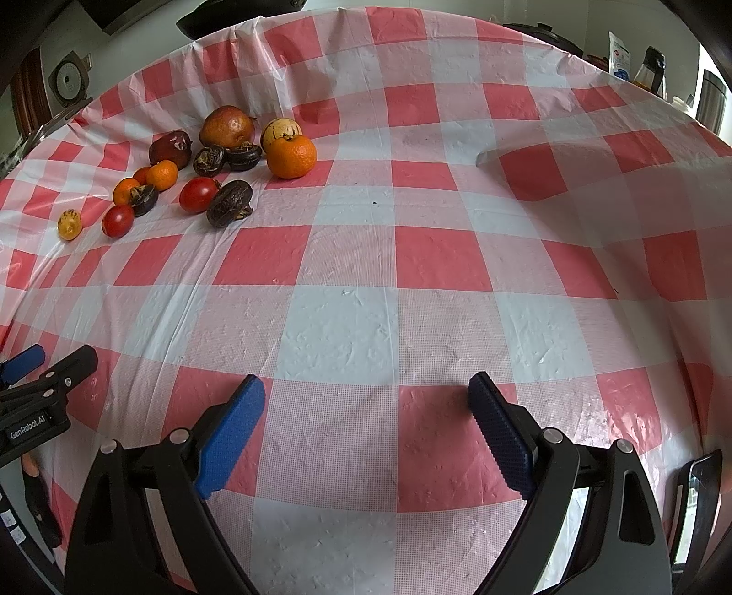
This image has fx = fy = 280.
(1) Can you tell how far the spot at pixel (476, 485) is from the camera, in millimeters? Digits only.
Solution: 83
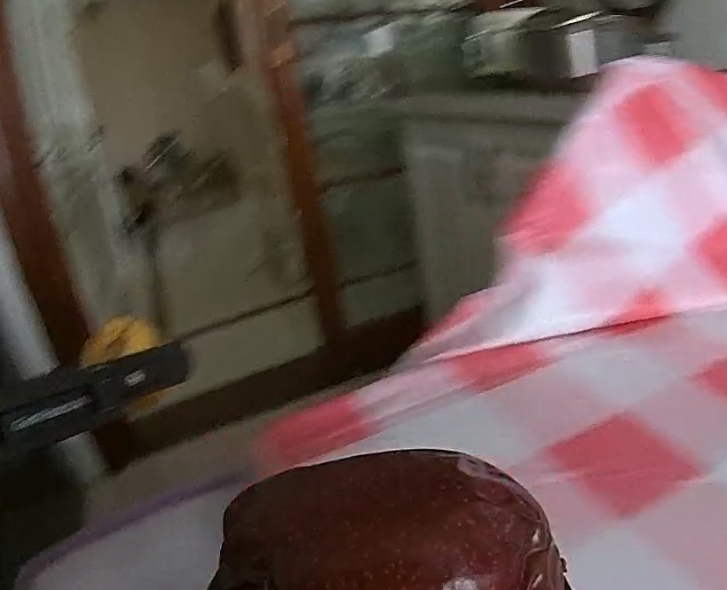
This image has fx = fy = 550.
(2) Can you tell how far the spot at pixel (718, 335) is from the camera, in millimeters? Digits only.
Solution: 305
